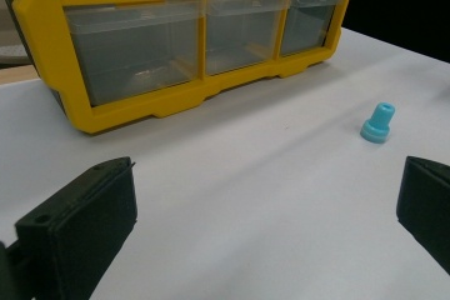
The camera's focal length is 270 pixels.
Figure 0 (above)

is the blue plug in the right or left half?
Right.
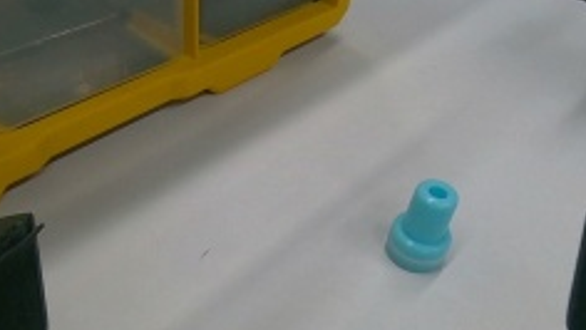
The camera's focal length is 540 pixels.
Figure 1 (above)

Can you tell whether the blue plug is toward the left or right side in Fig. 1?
Right.
